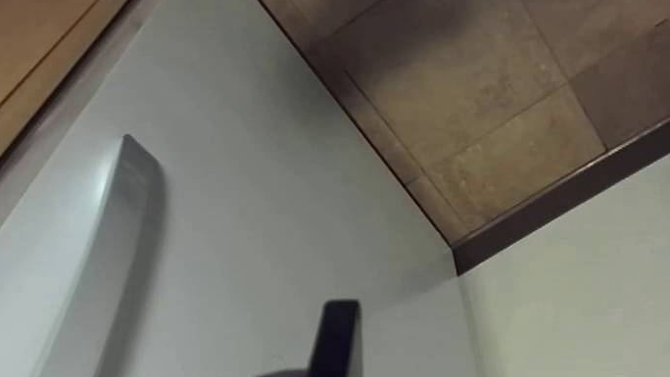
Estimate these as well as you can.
How far do you reckon point x=45, y=178 is from point x=109, y=354 (millimetres)? Just the number.
=> 140
How far do you reckon point x=326, y=8 is from point x=124, y=326 (millimetres)? Just the number.
=> 921
How far do you reckon point x=641, y=26 is from point x=328, y=39 (millimetres)? Just the number.
=> 592
Is the distance from the camera to point x=326, y=8 greater than the distance to point x=109, y=354? (Y/N)
=> Y.
